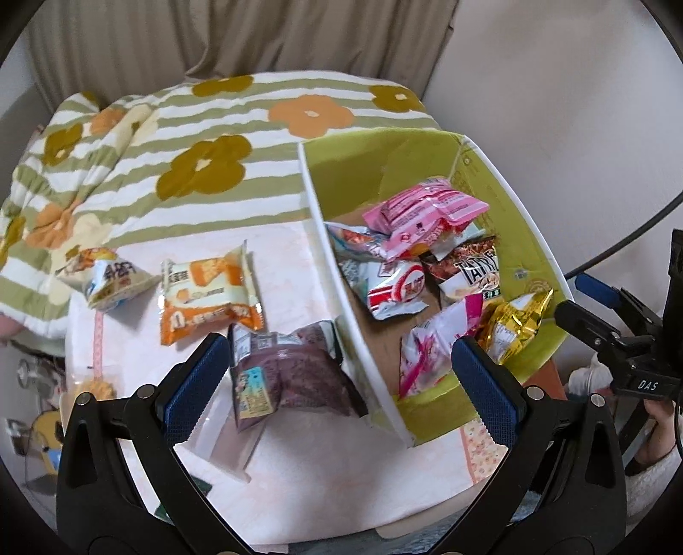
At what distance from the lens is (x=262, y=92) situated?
83.5 cm

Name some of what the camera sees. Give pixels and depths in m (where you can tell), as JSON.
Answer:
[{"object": "pink-and-white packet", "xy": [436, 346], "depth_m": 0.242}, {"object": "purple packet", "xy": [295, 376], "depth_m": 0.209}, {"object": "green cardboard box", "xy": [525, 239], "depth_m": 0.276}, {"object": "gold packet", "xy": [515, 327], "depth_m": 0.225}, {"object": "pale pink cloth", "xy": [325, 478], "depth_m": 0.214}, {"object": "black cable", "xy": [630, 240]}]

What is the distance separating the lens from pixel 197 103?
0.764m

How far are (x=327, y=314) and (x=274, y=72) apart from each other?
1.090m

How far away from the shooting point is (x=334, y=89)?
903 mm

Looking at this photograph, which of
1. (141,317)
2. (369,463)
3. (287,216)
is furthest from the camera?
(287,216)

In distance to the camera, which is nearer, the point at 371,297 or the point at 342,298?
the point at 342,298

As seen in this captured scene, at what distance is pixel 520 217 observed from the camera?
0.277 metres

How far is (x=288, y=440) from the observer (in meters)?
0.231

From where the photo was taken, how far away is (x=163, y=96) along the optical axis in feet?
2.481

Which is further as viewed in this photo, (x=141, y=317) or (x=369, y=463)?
(x=141, y=317)

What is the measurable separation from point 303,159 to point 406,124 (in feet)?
2.555

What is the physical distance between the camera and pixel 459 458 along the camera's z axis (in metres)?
0.239

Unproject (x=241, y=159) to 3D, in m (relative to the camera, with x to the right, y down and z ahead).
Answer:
(-0.289, -0.289, 0.663)

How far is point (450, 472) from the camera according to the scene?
22.8 cm

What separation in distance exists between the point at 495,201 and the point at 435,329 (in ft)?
0.658

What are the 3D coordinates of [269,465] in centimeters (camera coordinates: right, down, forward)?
(-8.1, 22.0, 21.2)

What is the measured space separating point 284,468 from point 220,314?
183mm
